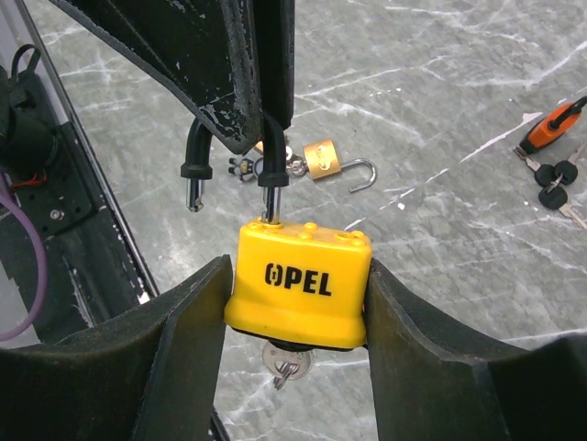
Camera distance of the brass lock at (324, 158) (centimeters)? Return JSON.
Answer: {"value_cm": 40.3}
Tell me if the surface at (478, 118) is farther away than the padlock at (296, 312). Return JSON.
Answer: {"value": true}
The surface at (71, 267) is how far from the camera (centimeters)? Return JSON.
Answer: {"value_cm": 42.3}
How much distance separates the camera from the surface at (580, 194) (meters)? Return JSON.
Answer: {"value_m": 0.374}
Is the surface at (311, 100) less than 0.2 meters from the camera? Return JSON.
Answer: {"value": false}
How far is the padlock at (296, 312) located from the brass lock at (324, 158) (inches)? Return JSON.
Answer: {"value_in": 11.4}
